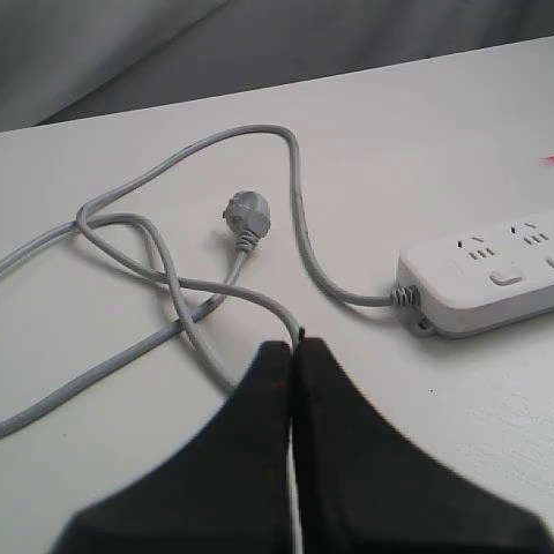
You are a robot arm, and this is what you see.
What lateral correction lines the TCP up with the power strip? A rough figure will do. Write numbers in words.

Twelve centimetres to the right

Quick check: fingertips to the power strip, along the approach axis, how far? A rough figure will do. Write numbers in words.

Twenty-two centimetres

